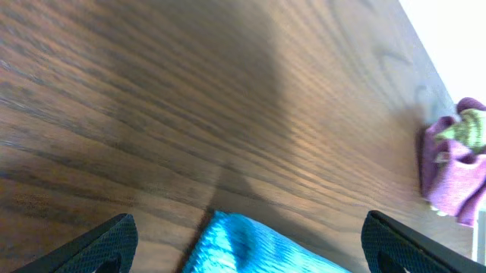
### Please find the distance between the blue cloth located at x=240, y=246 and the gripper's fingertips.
42 millimeters.

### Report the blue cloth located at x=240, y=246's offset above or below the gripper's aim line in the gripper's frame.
Down: 37 millimeters.

